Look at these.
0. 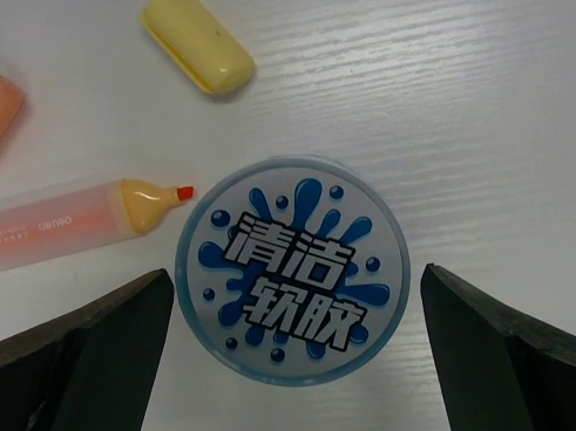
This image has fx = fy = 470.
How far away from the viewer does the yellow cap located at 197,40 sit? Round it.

0.17 meters

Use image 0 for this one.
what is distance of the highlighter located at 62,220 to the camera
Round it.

0.19 meters

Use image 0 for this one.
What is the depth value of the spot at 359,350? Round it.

0.13 meters

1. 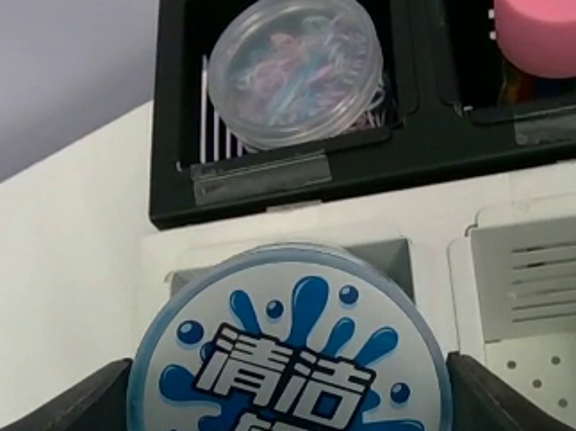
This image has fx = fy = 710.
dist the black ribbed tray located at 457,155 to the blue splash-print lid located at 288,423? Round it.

0.11 meters

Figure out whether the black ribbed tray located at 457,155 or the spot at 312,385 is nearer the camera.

the spot at 312,385

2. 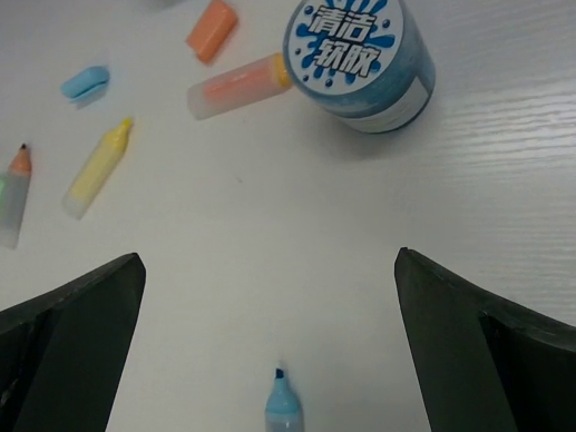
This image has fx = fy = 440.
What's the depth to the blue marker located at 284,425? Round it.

0.27 meters

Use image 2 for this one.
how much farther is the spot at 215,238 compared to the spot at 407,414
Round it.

0.07 meters

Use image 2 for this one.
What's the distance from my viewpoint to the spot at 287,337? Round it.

0.28 meters

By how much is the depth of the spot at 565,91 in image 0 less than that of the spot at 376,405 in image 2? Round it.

0.08 meters

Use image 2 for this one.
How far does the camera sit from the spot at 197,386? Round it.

0.32 meters

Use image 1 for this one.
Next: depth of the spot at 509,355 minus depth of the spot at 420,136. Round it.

0.06 meters

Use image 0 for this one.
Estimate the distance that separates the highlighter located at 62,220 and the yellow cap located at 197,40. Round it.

0.09 meters

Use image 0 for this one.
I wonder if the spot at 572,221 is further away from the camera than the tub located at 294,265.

yes

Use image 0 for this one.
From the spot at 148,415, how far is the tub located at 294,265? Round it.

0.13 meters

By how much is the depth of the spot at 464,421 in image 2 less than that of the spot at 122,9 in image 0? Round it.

0.09 meters

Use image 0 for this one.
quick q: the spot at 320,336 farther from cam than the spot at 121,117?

no

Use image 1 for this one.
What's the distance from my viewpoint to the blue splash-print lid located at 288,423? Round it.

0.13 meters

